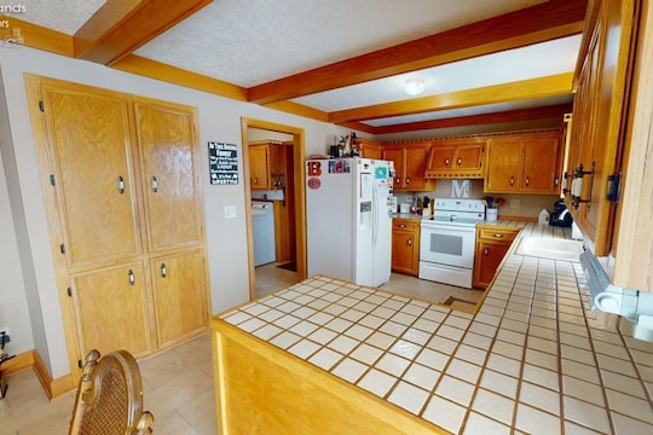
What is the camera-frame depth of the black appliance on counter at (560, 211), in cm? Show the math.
Edge pixels: (561, 198), (561, 227)
Physical size parallel to the image plane ≈ 35.1 cm
Size in the image = 227 − 198 = 29 px
Focal length ≈ 290 px
Distance from the camera = focal length × physical size / size in the image = 290 × 35.1 / 29 = 351.0 cm
